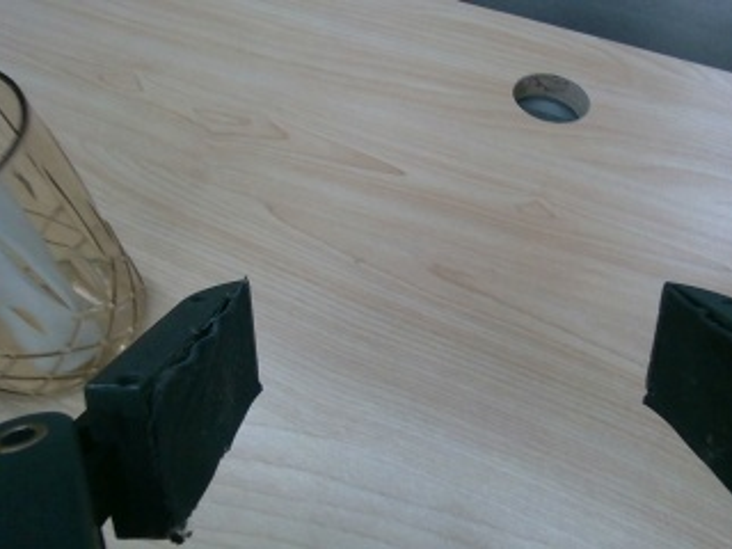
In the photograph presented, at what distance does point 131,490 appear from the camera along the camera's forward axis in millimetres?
68

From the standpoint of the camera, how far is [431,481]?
186 mm

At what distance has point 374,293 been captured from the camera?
0.23 m

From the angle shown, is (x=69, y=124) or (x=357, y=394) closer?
(x=357, y=394)

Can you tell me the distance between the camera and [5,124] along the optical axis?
6.99 inches

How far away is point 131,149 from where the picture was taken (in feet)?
0.93

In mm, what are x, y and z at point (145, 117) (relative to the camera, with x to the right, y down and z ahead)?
(-127, -91, 298)

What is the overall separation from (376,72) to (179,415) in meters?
0.29

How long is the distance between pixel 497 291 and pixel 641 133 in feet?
0.51

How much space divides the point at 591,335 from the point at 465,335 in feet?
0.19

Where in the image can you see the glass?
(24, 259)

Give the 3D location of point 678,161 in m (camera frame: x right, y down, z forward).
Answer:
(0.185, -0.067, 0.279)

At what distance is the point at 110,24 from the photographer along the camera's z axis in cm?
34.9

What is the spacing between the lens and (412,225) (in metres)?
0.25

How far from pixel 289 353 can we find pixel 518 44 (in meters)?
0.27

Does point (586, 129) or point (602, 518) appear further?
point (586, 129)

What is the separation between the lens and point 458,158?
279 mm
